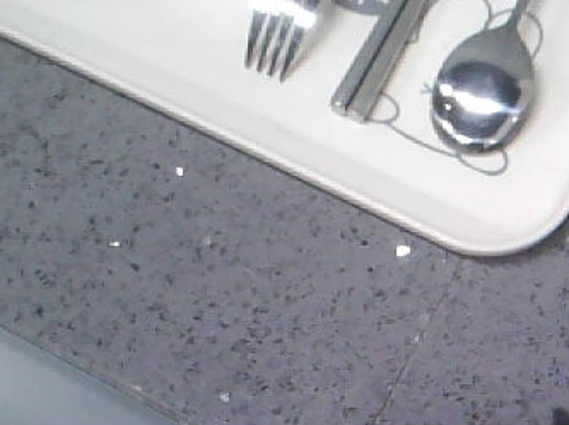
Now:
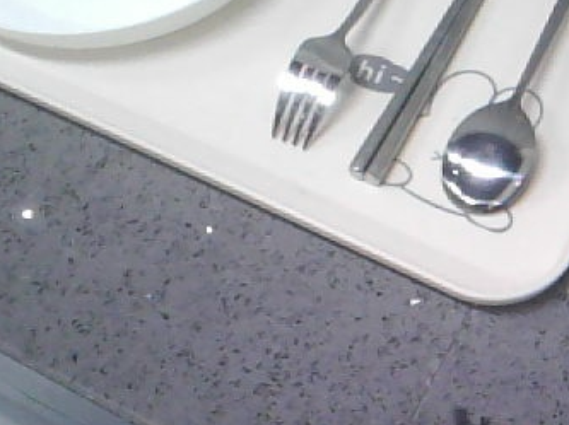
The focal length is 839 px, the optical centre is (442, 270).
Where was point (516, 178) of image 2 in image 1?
[513, 113]
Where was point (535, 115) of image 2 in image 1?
[534, 42]
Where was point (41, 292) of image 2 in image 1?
[1, 240]
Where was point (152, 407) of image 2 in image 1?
[124, 365]
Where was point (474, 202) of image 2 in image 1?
[467, 140]
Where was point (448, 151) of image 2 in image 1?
[439, 82]
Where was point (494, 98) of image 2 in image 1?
[489, 22]
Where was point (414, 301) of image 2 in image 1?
[401, 250]
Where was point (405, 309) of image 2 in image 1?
[392, 260]
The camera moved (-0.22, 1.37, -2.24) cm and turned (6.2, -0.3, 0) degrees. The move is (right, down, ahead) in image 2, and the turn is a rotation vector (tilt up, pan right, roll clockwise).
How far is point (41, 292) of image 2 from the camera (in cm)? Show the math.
Match in image 1: (1, 240)
Lens distortion: small
Without the rotation = (1, 240) rotated by (-6.2, 0.3, 0) degrees = (6, 331)
Parallax in y = 331 - 292 = 39 px
Pixels from centre = 331 - 270 = 61 px
Depth = (focal length * move down - pixels from centre * move ahead) / parallax = (839 * 1.37 - 61 * (-2.24)) / 39 = (1149.43 - (-136.64)) / 39 = 1286.07 / 39 = 33.0 cm
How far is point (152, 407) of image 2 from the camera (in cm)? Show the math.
Match in image 1: (124, 365)
Lens distortion: small
Without the rotation = (124, 365) rotated by (-6.2, 0.3, 0) degrees = (123, 458)
Parallax in y = 458 - 407 = 51 px
Pixels from centre = 458 - 270 = 188 px
Depth = (focal length * move down - pixels from centre * move ahead) / parallax = (839 * 1.37 - 188 * (-2.24)) / 51 = (1149.43 - (-421.12)) / 51 = 1570.55 / 51 = 30.8 cm
